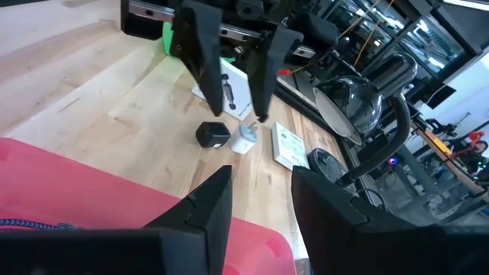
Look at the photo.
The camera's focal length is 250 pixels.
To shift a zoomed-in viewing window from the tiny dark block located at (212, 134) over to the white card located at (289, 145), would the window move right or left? right
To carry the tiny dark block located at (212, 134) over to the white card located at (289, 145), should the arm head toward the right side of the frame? yes
